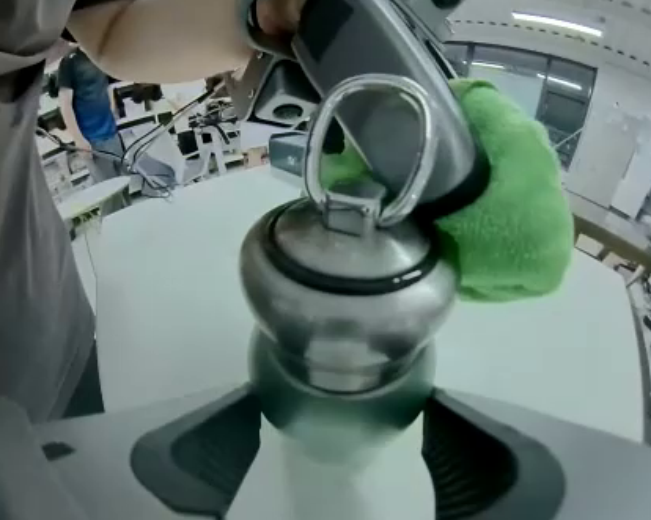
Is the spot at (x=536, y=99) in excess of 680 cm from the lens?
No
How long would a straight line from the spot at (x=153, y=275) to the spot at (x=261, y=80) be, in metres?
0.257
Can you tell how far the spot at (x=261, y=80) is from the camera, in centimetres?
10.7
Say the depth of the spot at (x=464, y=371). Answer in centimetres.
15.7
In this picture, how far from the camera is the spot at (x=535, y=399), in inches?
5.1
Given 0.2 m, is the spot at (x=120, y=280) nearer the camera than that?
No
